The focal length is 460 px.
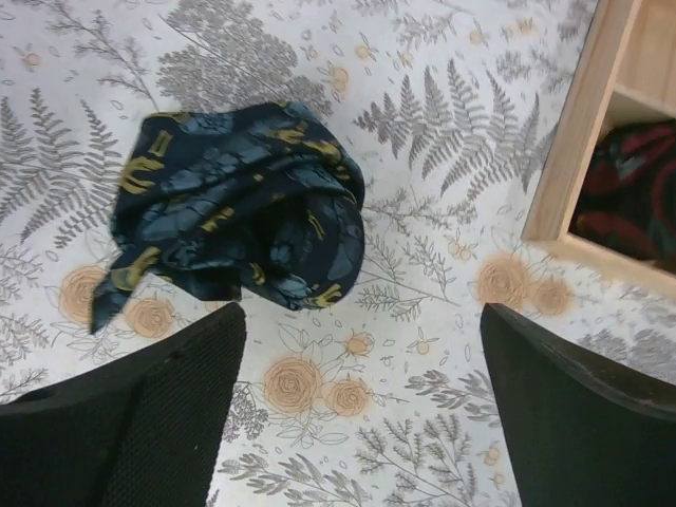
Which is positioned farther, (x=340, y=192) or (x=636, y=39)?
(x=636, y=39)

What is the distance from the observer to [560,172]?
31.5 cm

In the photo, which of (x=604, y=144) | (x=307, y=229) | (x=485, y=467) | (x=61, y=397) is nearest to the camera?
(x=61, y=397)

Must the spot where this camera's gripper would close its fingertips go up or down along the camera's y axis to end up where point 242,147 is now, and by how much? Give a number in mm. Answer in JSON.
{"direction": "up", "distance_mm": 79}

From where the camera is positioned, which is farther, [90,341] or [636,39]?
[636,39]

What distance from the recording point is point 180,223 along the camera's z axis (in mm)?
230

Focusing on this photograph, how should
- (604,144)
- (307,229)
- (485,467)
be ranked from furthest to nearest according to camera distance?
(485,467), (604,144), (307,229)

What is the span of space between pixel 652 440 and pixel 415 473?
0.995 ft

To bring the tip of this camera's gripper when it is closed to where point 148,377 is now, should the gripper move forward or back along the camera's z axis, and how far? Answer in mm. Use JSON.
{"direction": "back", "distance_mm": 60}

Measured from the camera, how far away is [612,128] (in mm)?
329

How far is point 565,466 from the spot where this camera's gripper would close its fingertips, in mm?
75

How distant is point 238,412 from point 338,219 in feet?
0.534

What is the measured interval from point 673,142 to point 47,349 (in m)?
0.434

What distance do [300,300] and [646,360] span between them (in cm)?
29.2

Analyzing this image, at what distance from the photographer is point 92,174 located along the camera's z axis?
314 millimetres

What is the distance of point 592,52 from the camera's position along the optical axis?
32.9cm

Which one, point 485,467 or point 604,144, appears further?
point 485,467

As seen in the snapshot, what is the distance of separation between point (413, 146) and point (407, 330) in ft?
0.443

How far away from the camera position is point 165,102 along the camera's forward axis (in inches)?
12.56

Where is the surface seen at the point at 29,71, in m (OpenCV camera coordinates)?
(-0.202, -0.120, 0.312)

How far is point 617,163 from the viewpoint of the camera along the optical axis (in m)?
0.297

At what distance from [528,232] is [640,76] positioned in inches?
6.31

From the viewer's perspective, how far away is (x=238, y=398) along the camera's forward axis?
0.320 m

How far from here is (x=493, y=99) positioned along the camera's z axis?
340mm

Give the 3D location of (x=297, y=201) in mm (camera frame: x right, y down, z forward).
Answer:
(-22, -29, 259)

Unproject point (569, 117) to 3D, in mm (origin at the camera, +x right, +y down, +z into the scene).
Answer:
(172, -101, 329)

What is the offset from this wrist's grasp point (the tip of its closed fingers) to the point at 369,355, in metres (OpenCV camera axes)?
(0.014, 0.054, 0.180)
